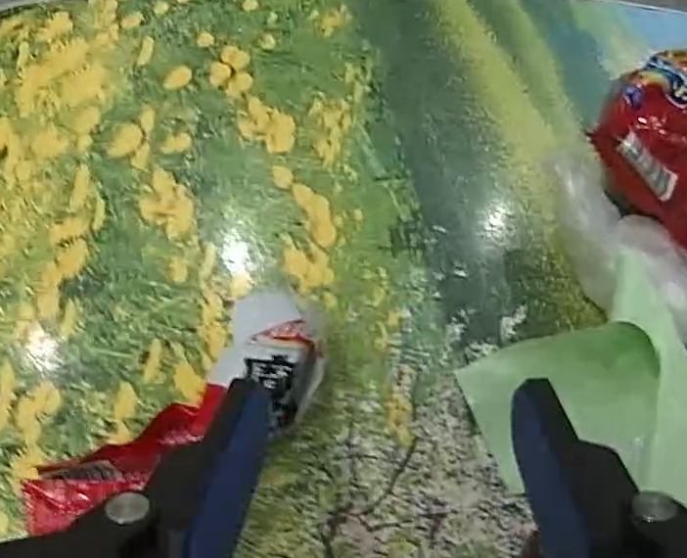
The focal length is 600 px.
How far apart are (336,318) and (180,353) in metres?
0.050

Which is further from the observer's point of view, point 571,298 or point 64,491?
point 571,298

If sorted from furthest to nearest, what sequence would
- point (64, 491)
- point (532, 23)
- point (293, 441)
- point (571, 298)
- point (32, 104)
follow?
point (532, 23) → point (32, 104) → point (571, 298) → point (293, 441) → point (64, 491)

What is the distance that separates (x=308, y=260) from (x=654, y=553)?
15.2cm

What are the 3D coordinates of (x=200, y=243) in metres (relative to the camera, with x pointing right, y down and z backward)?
(-0.049, -0.012, -0.203)

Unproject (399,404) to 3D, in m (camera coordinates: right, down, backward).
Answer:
(0.016, 0.037, -0.174)

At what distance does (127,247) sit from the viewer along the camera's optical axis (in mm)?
200

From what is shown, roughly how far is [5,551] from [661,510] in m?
0.094

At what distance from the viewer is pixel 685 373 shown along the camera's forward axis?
14.2 centimetres

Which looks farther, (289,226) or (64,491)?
(289,226)

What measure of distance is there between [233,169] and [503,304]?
0.111 meters

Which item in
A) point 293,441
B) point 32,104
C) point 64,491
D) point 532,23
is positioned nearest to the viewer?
point 64,491

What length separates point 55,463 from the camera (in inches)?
6.10

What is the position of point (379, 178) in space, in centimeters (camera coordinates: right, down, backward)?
(1.3, -3.8, -22.5)

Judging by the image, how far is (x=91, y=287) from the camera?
7.47 inches

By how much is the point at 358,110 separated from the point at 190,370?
0.133m

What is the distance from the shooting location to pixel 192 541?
0.075 m

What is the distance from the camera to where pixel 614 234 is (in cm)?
17.9

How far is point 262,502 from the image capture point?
0.155 metres

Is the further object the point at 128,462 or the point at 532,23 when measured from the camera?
the point at 532,23

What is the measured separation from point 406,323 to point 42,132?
6.77 inches

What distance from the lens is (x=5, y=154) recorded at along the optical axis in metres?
0.222

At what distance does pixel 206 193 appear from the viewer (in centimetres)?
21.6
